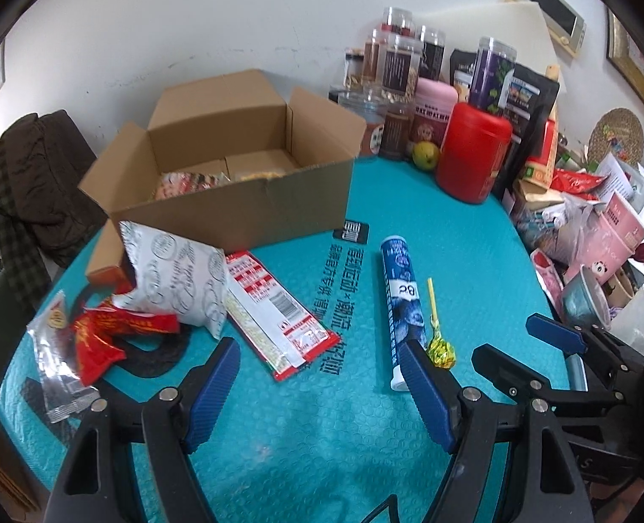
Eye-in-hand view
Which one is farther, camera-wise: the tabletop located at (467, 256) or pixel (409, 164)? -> Pixel (409, 164).
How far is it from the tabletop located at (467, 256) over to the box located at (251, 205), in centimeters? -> 24.8 cm.
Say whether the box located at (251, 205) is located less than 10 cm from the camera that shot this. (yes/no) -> No.
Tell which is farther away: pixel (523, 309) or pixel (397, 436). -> Pixel (523, 309).
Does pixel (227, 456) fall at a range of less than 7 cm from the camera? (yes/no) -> No.
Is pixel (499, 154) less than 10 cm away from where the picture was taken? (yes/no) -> No.
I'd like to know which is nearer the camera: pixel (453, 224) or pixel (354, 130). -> Pixel (354, 130).
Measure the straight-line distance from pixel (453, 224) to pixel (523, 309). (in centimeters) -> 14.9 cm.
